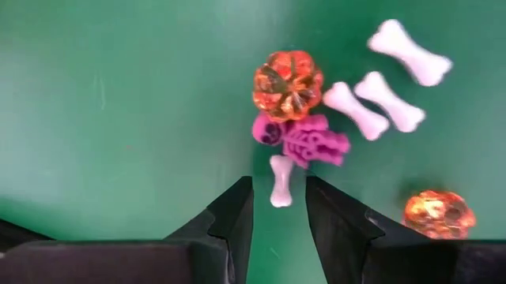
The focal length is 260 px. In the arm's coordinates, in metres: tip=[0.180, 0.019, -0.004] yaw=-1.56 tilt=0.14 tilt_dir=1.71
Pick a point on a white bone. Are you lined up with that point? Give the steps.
White bone: pixel (281, 181)
Where the gripper would land: (279, 186)
Gap right in the picture ≈ 0.001 m
Gap up in the picture ≈ 0.002 m
Picture right, in the arm's axes = (cos(yaw), sin(yaw)) = (cos(-1.56), sin(-1.56)) = (0.011, -1.000)
Picture up, in the arm's axes = (-sin(yaw), cos(yaw)) = (1.000, 0.011)
Move = gap right * picture right + gap up * picture up = 0.001 * (0.011, -1.000) + 0.002 * (1.000, 0.011) = (0.002, -0.001) m
Goal = tip + move = (0.180, 0.019) + (0.002, -0.001) = (0.182, 0.018) m
Distance to move = sqrt(0.002^2 + (-0.001)^2) = 0.002 m
Lined up (within 0.02 m)? 0.002 < 0.02, so yes
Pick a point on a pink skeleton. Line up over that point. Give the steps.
Pink skeleton: pixel (307, 142)
Where the gripper would land: (279, 186)
Gap right in the picture ≈ 0.009 m
Gap up in the picture ≈ 0.023 m
Picture right, in the arm's axes = (cos(yaw), sin(yaw)) = (cos(-1.56), sin(-1.56)) = (0.011, -1.000)
Picture up, in the arm's axes = (-sin(yaw), cos(yaw)) = (1.000, 0.011)
Move = gap right * picture right + gap up * picture up = 0.009 * (0.011, -1.000) + 0.023 * (1.000, 0.011) = (0.023, -0.009) m
Goal = tip + move = (0.180, 0.019) + (0.023, -0.009) = (0.203, 0.010) m
Distance to move = sqrt(0.023^2 + (-0.009)^2) = 0.025 m
Lined up already (within 0.02 m)? 0.025 >= 0.02, so no
